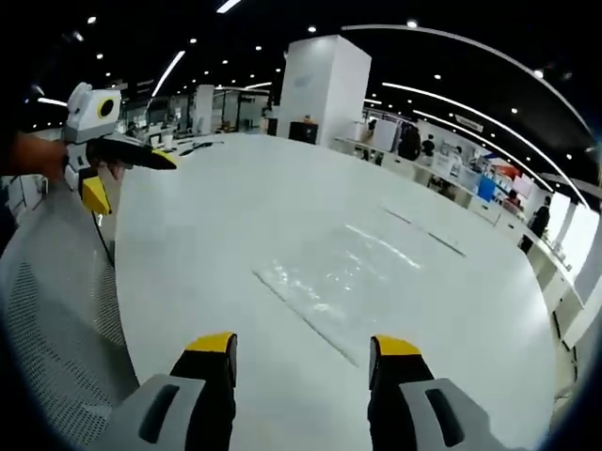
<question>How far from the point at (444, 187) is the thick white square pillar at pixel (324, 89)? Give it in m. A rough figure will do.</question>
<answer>3.4 meters</answer>
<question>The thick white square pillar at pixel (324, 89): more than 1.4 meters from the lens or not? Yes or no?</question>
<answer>Yes</answer>
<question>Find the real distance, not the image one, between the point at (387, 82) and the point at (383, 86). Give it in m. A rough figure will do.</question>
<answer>0.5 meters</answer>
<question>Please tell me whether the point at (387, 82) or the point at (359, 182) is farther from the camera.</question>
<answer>The point at (387, 82)</answer>
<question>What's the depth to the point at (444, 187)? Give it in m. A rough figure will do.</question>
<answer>3.6 meters</answer>
